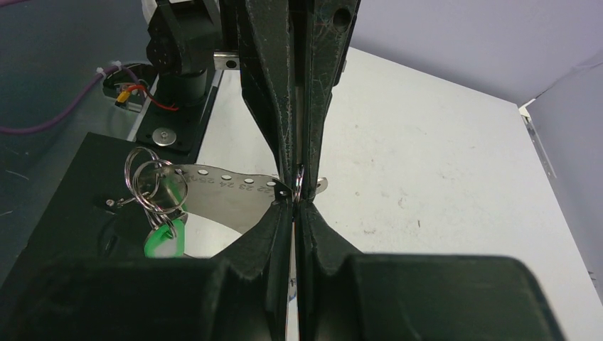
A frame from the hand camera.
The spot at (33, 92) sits 0.39 metres from the camera.
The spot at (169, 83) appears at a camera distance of 0.41 metres.
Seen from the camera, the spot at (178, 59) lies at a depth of 0.34 metres.
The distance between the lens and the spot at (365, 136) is 0.54 metres.
